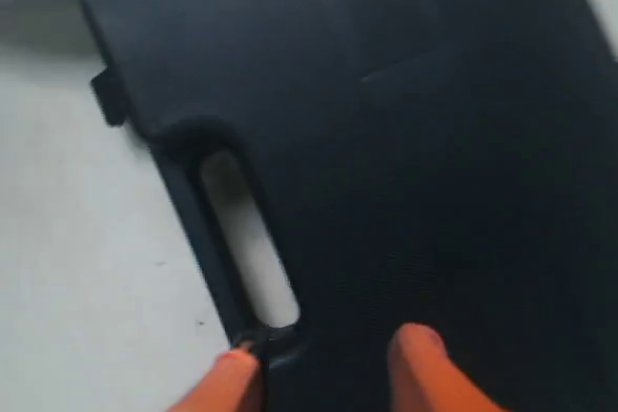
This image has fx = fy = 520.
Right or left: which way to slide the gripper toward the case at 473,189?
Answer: The case at 473,189? right.
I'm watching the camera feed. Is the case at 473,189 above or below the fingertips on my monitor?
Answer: The case at 473,189 appears above the fingertips in the image.
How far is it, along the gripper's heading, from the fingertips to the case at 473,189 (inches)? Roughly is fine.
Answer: Around 4 in to go.
